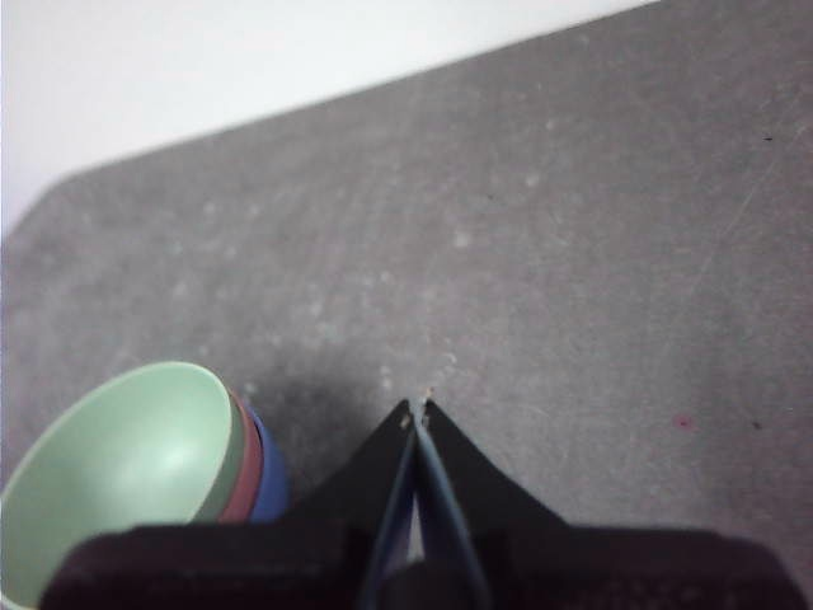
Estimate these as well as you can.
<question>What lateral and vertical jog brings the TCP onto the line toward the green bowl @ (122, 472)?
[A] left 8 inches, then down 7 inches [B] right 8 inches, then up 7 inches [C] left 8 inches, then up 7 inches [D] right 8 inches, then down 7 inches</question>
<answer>[A] left 8 inches, then down 7 inches</answer>
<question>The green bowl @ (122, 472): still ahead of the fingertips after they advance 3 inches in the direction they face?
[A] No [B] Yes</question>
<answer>[B] Yes</answer>
